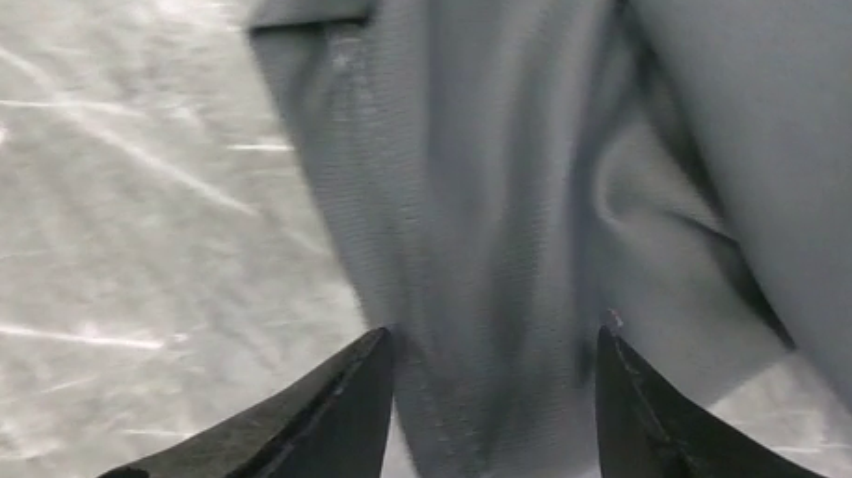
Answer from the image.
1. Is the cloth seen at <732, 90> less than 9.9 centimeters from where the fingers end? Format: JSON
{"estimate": true}
